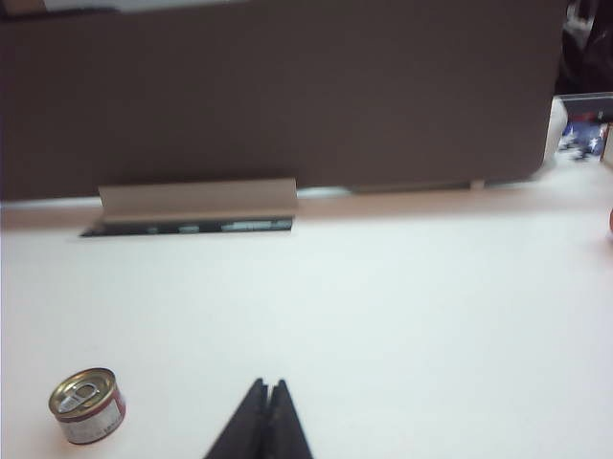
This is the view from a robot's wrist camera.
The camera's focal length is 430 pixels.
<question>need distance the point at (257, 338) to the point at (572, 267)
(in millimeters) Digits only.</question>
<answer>399</answer>
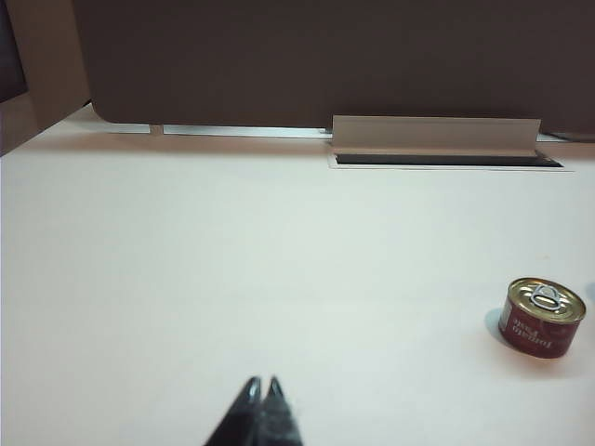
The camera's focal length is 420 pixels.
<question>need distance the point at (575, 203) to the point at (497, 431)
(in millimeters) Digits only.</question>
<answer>420</answer>
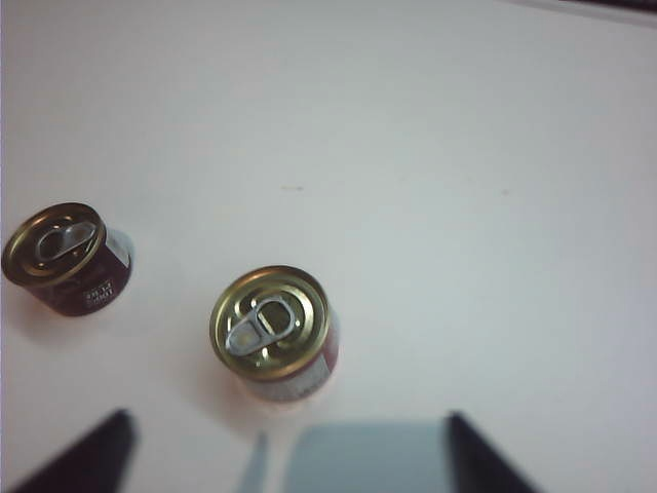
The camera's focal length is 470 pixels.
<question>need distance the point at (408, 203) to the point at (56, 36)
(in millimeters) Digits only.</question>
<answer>412</answer>
